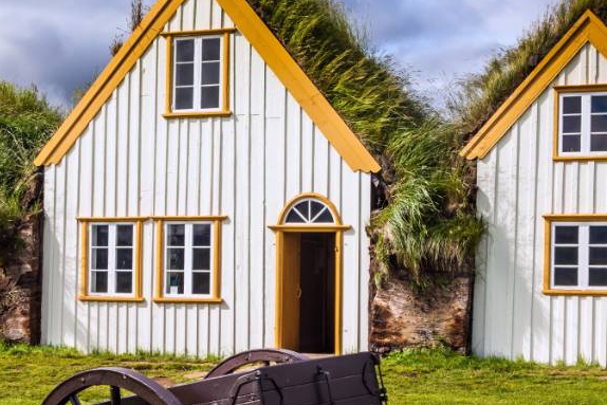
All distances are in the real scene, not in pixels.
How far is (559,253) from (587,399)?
3886 millimetres

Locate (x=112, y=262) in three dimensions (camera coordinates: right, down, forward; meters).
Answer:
(-3.27, 1.03, 16.62)

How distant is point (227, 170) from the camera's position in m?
16.1

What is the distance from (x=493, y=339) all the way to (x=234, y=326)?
4.13 m

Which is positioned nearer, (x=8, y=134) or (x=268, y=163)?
(x=268, y=163)

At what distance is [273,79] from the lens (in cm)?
1605

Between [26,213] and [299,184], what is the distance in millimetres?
5009

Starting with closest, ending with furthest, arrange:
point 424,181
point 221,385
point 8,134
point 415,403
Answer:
point 221,385
point 415,403
point 424,181
point 8,134

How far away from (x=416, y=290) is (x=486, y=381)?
2.19 meters

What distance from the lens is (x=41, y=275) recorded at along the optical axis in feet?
55.9

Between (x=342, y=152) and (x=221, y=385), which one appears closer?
(x=221, y=385)

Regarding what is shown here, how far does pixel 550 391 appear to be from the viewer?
12215mm

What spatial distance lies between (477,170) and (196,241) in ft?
15.4

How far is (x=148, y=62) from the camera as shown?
55.2ft

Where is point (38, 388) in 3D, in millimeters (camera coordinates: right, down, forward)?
(-3469, 2431, 12573)

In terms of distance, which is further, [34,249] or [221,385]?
[34,249]

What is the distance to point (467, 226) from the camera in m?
14.8

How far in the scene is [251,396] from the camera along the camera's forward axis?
13.1 ft

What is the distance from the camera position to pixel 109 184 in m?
16.7

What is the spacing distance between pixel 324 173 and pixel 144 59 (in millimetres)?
3837

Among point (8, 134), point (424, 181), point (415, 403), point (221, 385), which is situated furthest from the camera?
point (8, 134)

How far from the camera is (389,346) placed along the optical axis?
1491cm

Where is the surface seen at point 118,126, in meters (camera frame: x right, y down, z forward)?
(-3.16, -1.30, 16.84)
